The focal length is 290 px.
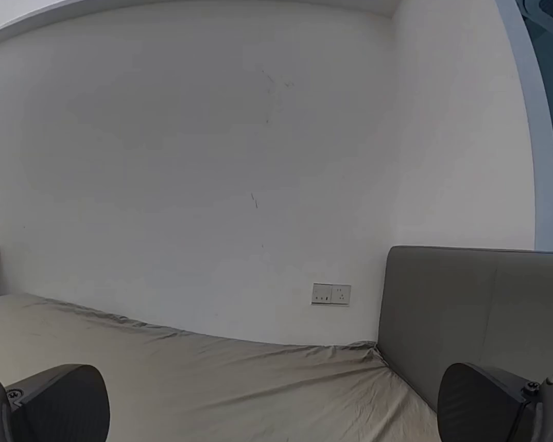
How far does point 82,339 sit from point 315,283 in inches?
41.35

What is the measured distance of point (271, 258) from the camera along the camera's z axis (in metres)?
1.329

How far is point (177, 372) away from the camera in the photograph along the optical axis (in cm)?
87.5

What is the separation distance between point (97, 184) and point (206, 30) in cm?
104.3

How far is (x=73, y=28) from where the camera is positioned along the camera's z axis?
1402mm

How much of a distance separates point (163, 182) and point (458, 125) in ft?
4.199

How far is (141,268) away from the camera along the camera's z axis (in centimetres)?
131.4

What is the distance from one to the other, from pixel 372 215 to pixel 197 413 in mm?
1103

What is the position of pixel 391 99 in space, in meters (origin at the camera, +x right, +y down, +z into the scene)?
(0.606, -0.646, 1.389)

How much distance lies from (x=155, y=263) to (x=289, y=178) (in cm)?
75.5

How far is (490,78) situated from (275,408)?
1.163 metres

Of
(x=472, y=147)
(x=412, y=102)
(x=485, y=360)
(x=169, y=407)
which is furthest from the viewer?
(x=412, y=102)

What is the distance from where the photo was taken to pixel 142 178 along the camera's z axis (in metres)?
1.344

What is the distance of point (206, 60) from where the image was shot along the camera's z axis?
1390mm

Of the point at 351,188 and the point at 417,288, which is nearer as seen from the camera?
the point at 417,288

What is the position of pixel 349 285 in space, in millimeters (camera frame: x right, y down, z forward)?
(342, 302, 1325)

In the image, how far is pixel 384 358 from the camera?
3.724 feet

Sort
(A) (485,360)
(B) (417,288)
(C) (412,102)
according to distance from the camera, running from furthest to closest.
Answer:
(C) (412,102) > (B) (417,288) > (A) (485,360)

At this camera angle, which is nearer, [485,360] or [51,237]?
[485,360]

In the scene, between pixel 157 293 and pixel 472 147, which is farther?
pixel 157 293

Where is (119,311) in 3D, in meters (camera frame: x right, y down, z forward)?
(-0.794, 0.454, 1.297)

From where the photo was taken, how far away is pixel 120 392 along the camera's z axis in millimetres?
670

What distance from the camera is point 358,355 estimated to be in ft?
3.892
